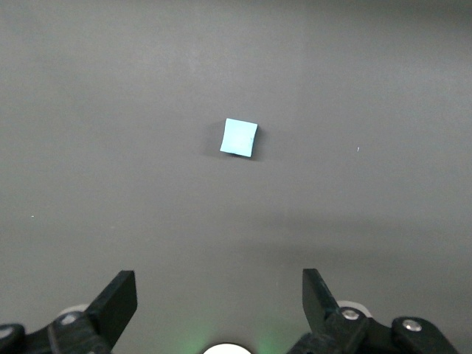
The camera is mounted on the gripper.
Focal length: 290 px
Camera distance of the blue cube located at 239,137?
540 mm
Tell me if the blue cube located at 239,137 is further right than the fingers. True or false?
true
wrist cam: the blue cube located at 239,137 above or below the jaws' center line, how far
109 mm up
